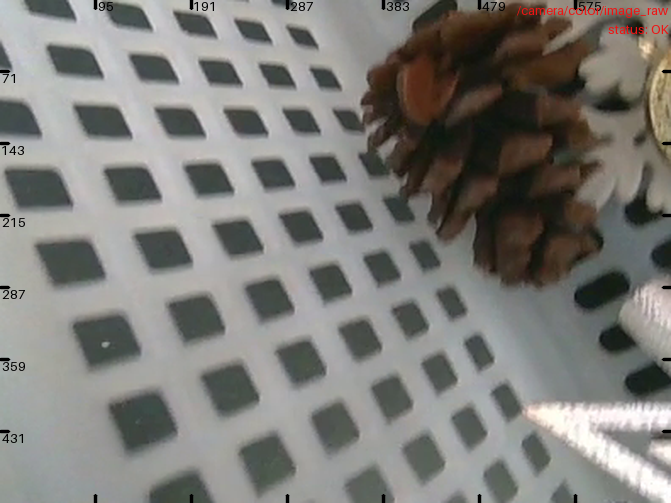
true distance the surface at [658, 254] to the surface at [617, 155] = 2.1cm
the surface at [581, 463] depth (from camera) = 13.7cm
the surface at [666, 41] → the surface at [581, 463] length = 8.4cm
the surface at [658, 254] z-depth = 13.0cm
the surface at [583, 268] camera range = 13.7cm
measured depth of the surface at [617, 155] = 13.3cm
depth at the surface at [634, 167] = 13.2cm
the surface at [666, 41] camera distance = 12.8cm
